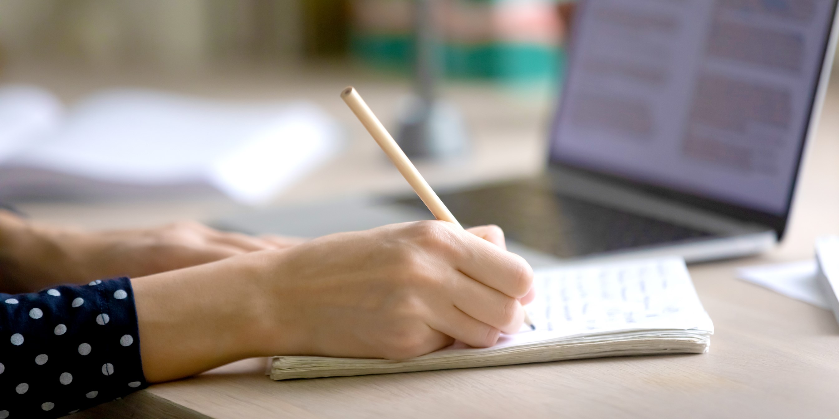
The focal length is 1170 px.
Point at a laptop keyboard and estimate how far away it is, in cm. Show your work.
Pixel: (560, 221)
Edges: (399, 201), (708, 236)
Apparent span = √((708 - 399)² + (236 - 201)²) = 311 px
Physical span ≈ 20.6 cm
Depth = focal length × physical span / apparent span = 1170 × 20.6 / 311 = 77.5 cm
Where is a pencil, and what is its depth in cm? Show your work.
Pixel: (401, 162)
Edges: (344, 89), (533, 329)
Apparent span = √((533 - 344)² + (329 - 89)²) = 305 px
Physical span ≈ 14.0 cm
Depth = focal length × physical span / apparent span = 1170 × 14.0 / 305 = 53.7 cm
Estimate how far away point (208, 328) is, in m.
0.53
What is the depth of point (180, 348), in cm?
52.8
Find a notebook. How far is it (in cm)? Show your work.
Pixel: (566, 325)
Edges: (273, 379), (696, 298)
Apparent span = √((696 - 273)² + (379 - 298)²) = 431 px
Physical span ≈ 20.2 cm
Depth = focal length × physical span / apparent span = 1170 × 20.2 / 431 = 54.8 cm
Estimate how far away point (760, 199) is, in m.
0.73
